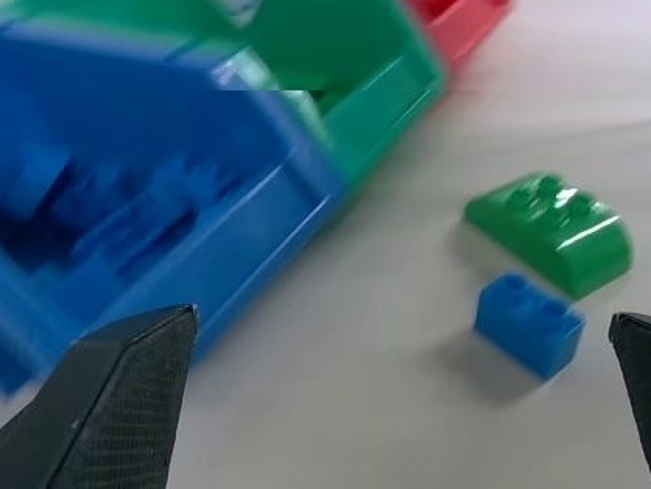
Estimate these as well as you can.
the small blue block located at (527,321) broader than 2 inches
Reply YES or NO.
NO
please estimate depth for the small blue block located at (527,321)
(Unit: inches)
around 7.5 inches
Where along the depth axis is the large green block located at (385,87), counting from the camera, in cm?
around 26.4 centimetres
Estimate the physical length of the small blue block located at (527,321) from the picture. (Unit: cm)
around 3.5 centimetres
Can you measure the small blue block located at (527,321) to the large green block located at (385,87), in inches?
around 5.0 inches
